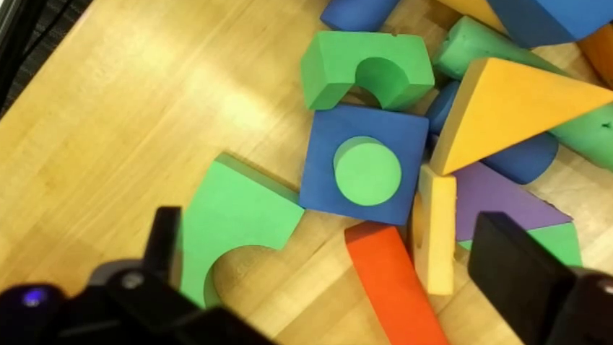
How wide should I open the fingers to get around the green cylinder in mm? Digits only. 40
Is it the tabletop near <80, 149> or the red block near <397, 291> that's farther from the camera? tabletop
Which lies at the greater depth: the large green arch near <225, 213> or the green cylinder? large green arch
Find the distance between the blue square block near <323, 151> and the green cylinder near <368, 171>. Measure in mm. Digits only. 55
